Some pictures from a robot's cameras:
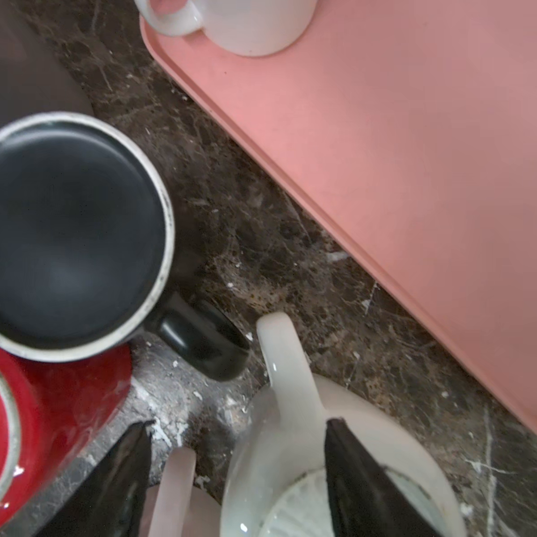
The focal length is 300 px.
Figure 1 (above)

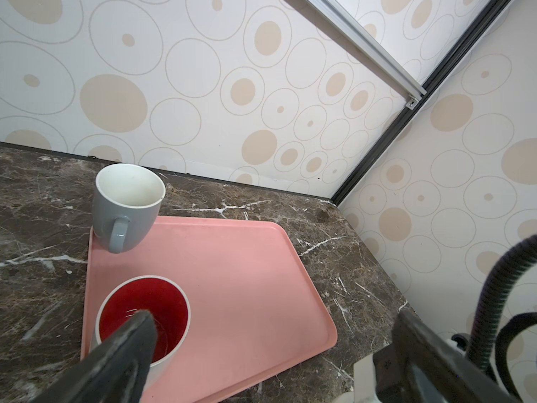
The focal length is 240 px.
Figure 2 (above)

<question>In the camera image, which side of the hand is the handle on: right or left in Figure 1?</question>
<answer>Left.</answer>
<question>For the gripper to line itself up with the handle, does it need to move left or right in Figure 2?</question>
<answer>Left.</answer>
